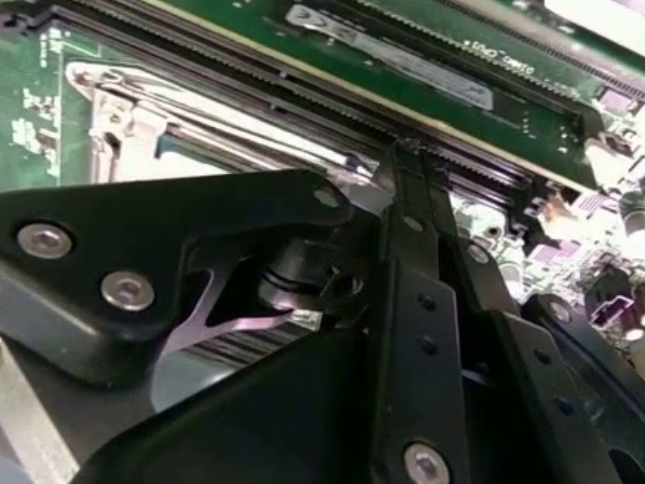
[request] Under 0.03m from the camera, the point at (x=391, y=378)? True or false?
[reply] false
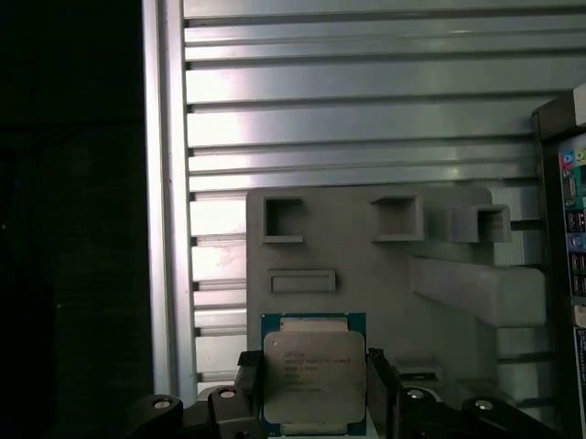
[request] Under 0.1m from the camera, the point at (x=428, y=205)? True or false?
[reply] false
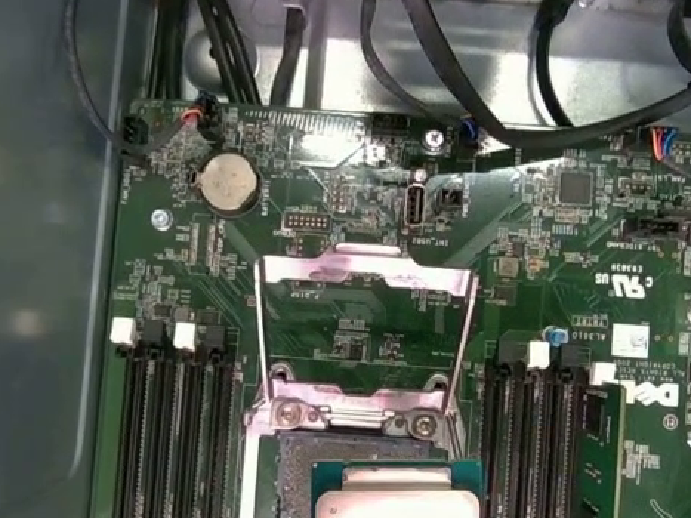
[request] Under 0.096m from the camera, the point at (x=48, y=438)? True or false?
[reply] false
